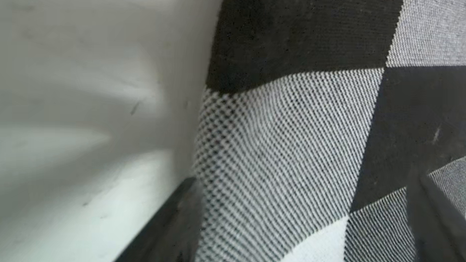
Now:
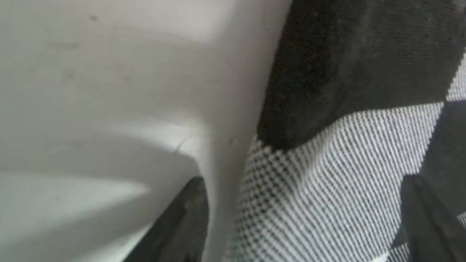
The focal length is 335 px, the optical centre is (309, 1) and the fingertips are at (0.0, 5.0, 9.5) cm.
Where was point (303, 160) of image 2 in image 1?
[250, 107]
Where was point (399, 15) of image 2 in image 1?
out of view
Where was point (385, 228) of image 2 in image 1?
[341, 190]
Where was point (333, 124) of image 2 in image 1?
[278, 81]
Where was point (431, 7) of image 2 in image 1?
out of view
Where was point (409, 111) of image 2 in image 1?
[351, 75]
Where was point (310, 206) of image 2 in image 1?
[262, 157]
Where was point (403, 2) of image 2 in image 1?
out of view
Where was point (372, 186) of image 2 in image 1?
[323, 146]
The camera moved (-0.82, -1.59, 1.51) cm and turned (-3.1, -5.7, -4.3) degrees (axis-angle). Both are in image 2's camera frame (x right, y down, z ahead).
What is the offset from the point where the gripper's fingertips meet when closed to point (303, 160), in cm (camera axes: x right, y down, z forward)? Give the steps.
Match in image 1: (250, 107)
Lens distortion: small
Corrected for the turn = (250, 107) rotated by (3.1, 5.7, 4.3) degrees = (278, 83)
Disparity in y = 83 − 160 = -77 px
Pixels from centre = 83 − 1 = 82 px
Depth = (focal length × move down − pixels from centre × move ahead) ÷ disparity = (335 × (-1.59) − 82 × 1.51) ÷ (-77) = (-532.65 − 123.82) ÷ (-77) = -656.47 ÷ (-77) = 8.5 cm
Right of the camera ≈ -0.1 cm
Down from the camera ≈ 3.8 cm
Offset = (right, down, depth) − fingertips = (-0.1, 3.8, 8.5) − (0.0, 5.0, 9.5) = (-0.1, -1.2, -1.0) cm
Would the fingertips close on that exact spot? maybe
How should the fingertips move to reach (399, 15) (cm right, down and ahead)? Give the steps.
Match in image 1: out of view, so can't triangulate
Depth by eye ≈ 10.3 cm
Right of the camera = (x − centre x) × depth ÷ focal length = (399 − 309) × 10.3 ÷ 335 = 2.8 cm
Down from the camera = (y − centre y) × depth ÷ focal length = (15 − 1) × 10.3 ÷ 335 = 0.4 cm
Offset = (right, down, depth) − fingertips = (2.8, 0.4, 10.3) − (0.0, 5.0, 9.5) = (2.8, -4.6, 0.8) cm
Would the fingertips close on that exact spot? no
